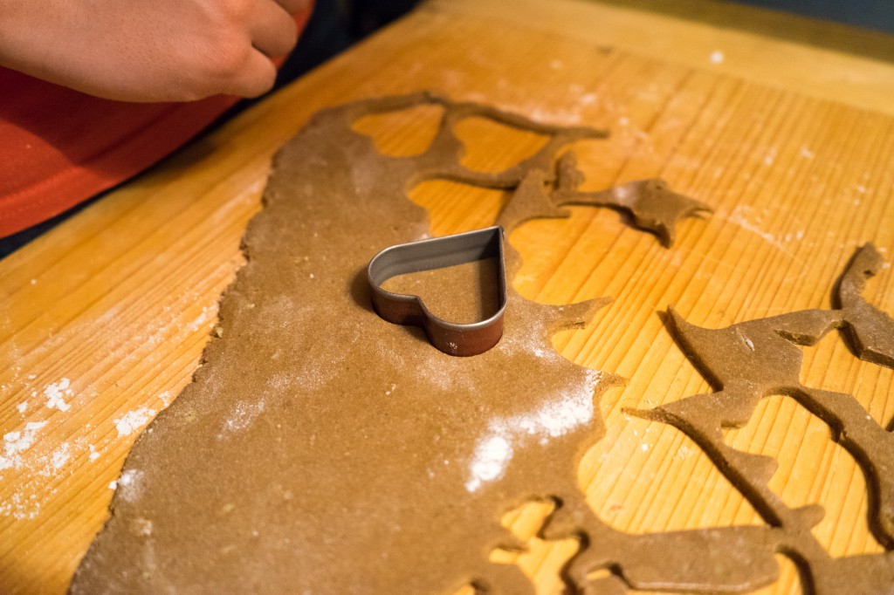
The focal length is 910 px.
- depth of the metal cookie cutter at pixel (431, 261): 0.33 m
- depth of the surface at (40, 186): 0.36 m
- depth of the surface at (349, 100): 0.43 m
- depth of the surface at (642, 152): 0.39 m
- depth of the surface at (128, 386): 0.31 m
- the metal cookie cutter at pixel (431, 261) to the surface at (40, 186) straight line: 0.16 m
